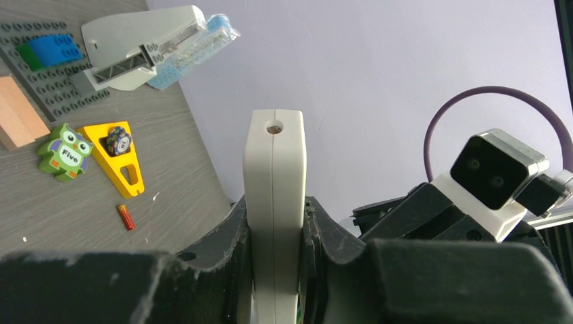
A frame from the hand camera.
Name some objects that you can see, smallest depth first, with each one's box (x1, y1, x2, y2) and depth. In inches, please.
1. white plastic toy part: [243, 110, 307, 324], 3.5 in
2. wooden block: [0, 96, 35, 151], 12.9 in
3. wooden block: [0, 76, 50, 140], 13.8 in
4. green toy brick: [16, 44, 45, 72], 14.3 in
5. blue toy brick: [27, 34, 82, 67], 14.6 in
6. green owl toy: [36, 124, 93, 182], 14.7 in
7. gray lego baseplate: [0, 22, 110, 122], 15.3 in
8. yellow plastic tool: [77, 121, 145, 198], 17.7 in
9. orange battery: [117, 205, 135, 231], 17.8 in
10. white plastic toy part: [81, 5, 206, 90], 19.1 in
11. clear plastic package: [147, 14, 240, 90], 23.3 in

